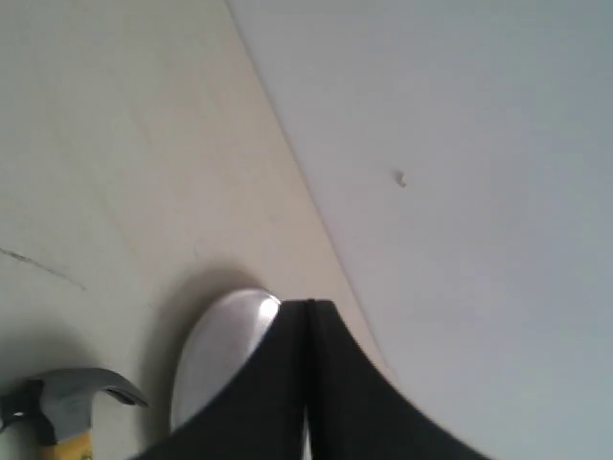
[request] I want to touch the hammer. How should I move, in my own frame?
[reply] 14.6 cm left, then 12.8 cm down, then 11.7 cm forward.
